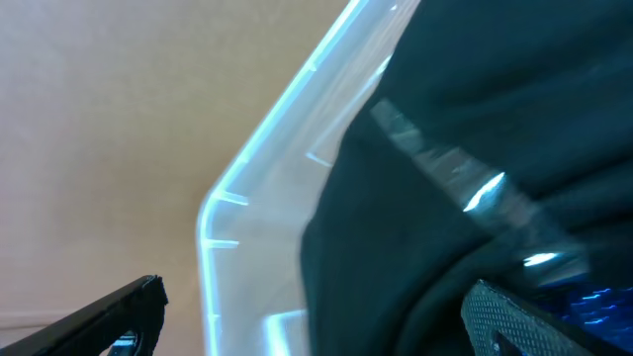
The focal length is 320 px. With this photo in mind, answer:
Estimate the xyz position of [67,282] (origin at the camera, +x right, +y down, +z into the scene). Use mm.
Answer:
(-371, 160, 479)

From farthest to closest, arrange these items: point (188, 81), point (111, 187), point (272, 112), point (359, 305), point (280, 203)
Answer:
point (111, 187), point (188, 81), point (280, 203), point (272, 112), point (359, 305)

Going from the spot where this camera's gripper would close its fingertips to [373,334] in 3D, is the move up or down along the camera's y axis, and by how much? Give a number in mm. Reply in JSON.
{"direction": "down", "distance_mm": 22}

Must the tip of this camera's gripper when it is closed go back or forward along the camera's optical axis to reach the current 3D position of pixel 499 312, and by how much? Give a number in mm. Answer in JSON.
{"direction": "back", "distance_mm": 18}

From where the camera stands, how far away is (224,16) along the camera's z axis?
0.984 ft

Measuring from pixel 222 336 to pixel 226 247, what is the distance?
66 millimetres

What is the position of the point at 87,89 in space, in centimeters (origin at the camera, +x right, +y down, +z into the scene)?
(-21.3, -8.2, 30.0)

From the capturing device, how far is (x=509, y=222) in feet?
0.32

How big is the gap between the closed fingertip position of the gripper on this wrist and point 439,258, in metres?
0.04

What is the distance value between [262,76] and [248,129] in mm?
70

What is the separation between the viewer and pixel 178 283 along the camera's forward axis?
0.59 metres

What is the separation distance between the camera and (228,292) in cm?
22.7

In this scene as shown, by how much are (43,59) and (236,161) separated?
0.20 m

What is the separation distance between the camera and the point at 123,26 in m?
0.28

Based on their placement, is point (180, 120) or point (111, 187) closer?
point (180, 120)

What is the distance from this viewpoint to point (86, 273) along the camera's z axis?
18.90 inches

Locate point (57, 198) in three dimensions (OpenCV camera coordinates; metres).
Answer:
(-0.296, 0.025, 0.368)

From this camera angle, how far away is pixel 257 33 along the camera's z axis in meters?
0.32

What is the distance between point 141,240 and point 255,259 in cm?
29.9

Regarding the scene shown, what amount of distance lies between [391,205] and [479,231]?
0.117 ft

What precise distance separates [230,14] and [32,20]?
15.6 centimetres

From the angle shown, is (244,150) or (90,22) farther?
(90,22)

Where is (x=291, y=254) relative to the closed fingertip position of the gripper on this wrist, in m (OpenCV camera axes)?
(-0.019, 0.033, 0.186)

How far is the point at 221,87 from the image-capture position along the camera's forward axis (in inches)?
13.64

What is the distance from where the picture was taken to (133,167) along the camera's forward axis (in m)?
0.37

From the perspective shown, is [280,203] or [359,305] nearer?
[359,305]

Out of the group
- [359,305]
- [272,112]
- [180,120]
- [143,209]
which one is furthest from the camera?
[143,209]
